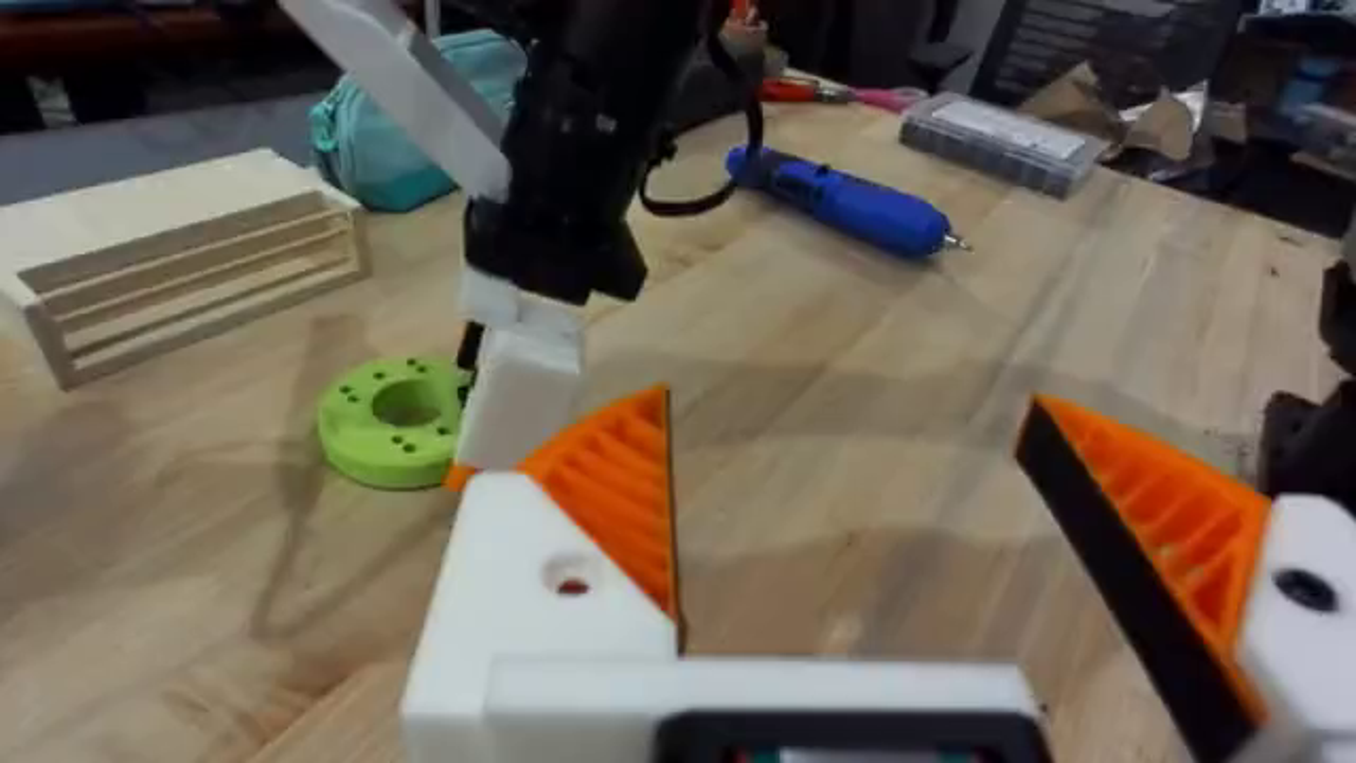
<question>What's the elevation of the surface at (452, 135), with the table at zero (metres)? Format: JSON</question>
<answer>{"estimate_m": 0.17}</answer>
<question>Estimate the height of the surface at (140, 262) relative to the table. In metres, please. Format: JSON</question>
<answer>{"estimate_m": 0.04}</answer>
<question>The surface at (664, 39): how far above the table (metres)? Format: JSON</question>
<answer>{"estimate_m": 0.21}</answer>
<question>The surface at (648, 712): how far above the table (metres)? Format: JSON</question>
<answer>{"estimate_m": 0.21}</answer>
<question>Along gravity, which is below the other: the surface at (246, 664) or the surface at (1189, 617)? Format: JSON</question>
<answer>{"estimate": "surface at (246, 664)"}</answer>
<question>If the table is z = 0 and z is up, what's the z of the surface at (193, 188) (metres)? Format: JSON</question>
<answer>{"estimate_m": 0.05}</answer>
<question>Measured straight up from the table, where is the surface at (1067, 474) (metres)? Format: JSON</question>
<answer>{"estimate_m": 0.19}</answer>
